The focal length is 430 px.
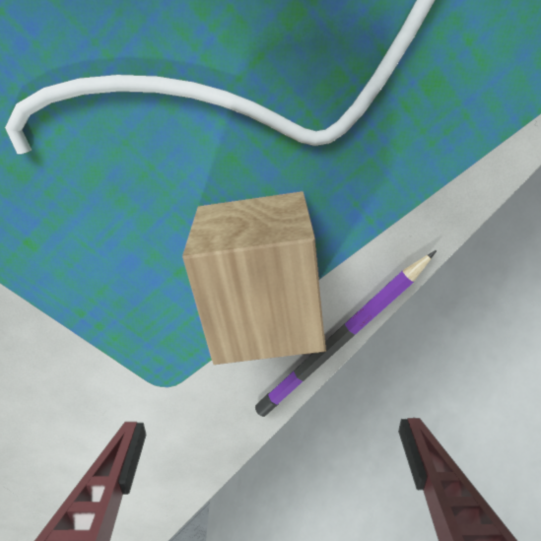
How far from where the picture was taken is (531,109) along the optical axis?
0.590 ft

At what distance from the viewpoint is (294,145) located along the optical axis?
185 mm

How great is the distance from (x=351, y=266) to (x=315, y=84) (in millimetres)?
88

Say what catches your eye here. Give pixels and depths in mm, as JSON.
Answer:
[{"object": "block", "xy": [256, 278], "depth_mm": 162}, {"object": "pencil", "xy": [343, 334], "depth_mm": 229}]

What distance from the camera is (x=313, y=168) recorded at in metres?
0.19

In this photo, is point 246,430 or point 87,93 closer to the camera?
point 87,93

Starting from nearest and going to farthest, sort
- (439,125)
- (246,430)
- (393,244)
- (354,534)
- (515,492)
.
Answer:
(439,125)
(393,244)
(246,430)
(515,492)
(354,534)

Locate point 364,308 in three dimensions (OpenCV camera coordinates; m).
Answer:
(0.049, 0.020, 0.224)

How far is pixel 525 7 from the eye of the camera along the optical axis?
16.1 cm

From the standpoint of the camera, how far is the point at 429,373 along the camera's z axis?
2.194 feet

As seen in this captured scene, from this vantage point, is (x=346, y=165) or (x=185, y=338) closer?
(x=346, y=165)

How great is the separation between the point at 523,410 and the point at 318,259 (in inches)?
17.33

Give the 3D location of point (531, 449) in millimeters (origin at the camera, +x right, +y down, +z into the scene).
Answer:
(292, 200, 481)

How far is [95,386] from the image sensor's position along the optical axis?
0.837ft

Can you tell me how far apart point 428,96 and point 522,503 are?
0.48 metres

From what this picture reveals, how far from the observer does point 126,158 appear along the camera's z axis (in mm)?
186

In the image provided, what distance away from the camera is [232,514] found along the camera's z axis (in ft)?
3.20

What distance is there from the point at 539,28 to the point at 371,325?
0.15 meters
